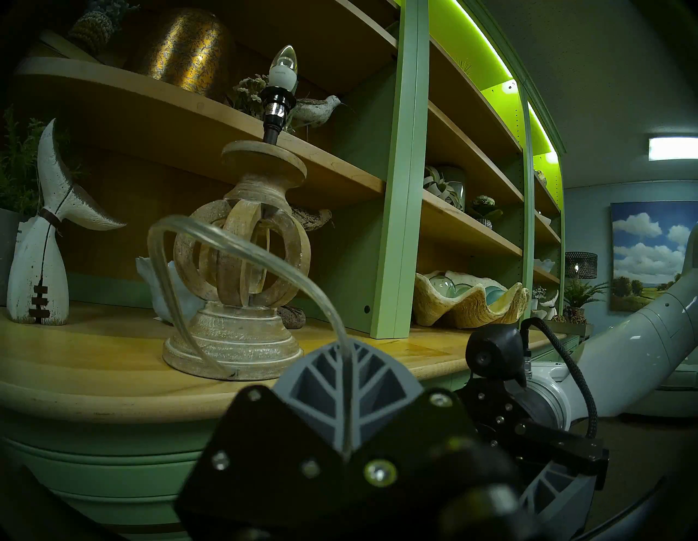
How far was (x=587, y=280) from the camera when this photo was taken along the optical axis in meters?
2.49

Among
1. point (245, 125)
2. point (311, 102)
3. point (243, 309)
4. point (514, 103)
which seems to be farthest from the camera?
point (514, 103)

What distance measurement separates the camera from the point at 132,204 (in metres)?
0.48

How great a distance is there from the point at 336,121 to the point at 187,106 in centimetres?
50.4

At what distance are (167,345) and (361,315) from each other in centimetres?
40.2

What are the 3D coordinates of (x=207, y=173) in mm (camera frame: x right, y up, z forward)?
(-306, 214, 543)

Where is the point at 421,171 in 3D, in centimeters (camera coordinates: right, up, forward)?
(16.7, 22.7, 58.8)

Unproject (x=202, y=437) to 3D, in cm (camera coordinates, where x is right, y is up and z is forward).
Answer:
(-11.6, -13.2, 18.9)

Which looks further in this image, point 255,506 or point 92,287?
point 92,287

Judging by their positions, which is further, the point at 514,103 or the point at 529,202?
the point at 514,103

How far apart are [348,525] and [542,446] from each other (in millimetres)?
127

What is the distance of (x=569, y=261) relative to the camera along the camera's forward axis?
257.3cm

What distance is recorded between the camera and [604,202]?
254.3 cm

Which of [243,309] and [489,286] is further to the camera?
[489,286]

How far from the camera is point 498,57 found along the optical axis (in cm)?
109.1

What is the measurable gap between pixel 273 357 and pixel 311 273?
1.629 feet

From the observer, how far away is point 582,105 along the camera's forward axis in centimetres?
149.9

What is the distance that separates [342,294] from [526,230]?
1.00 meters

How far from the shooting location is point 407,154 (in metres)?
0.56

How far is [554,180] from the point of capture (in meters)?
1.77

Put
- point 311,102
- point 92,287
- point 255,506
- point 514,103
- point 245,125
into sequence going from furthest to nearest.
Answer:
1. point 514,103
2. point 311,102
3. point 92,287
4. point 245,125
5. point 255,506

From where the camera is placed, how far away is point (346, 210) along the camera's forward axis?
0.65 metres

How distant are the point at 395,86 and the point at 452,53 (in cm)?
92.6
